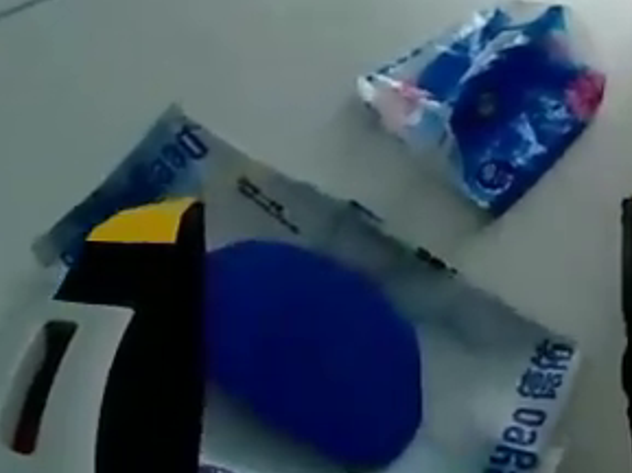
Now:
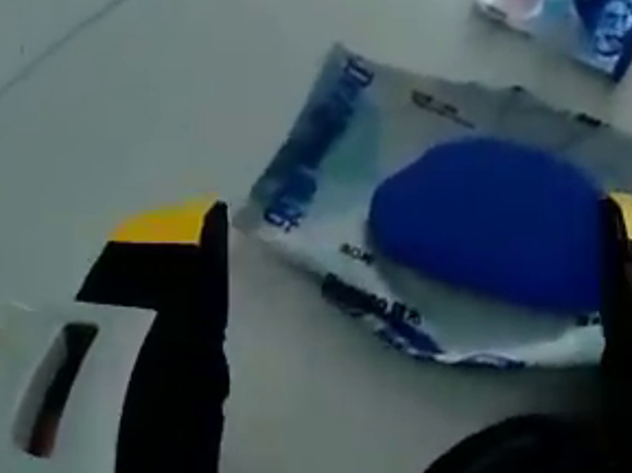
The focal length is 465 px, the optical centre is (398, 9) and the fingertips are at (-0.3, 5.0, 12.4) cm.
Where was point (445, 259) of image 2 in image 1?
[232, 365]
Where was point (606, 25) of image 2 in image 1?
[501, 149]
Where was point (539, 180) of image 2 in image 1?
[351, 311]
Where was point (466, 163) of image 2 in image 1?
[278, 269]
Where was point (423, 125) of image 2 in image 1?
[244, 216]
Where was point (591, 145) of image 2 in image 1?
[428, 287]
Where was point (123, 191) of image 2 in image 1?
out of view
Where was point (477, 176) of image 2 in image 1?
[287, 287]
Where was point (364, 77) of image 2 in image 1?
[197, 149]
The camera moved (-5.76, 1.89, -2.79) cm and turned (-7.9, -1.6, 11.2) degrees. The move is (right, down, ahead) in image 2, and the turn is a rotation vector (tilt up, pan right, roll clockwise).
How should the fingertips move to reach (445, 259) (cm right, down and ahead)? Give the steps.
Same point in image 1: (232, 365)
Lens distortion: too large to triangulate
Estimated depth ~ 17.1 cm
Right of the camera ~ 1.9 cm
Down from the camera ~ 10.3 cm
From the fingertips = (right, down, depth) - fingertips = (1.9, 10.3, 17.1) - (-0.3, 5.0, 12.4) = (2.2, 5.3, 4.7) cm
Between the fingers? no
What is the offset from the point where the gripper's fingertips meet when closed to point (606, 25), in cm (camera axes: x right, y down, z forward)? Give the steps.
Same point in image 1: (501, 149)
Lens distortion: too large to triangulate
Estimated depth ~ 26.6 cm
Right of the camera ~ 12.8 cm
Down from the camera ~ 0.9 cm
From the fingertips = (right, down, depth) - fingertips = (12.8, 0.9, 26.6) - (-0.3, 5.0, 12.4) = (13.1, -4.1, 14.2) cm
Between the fingers? no
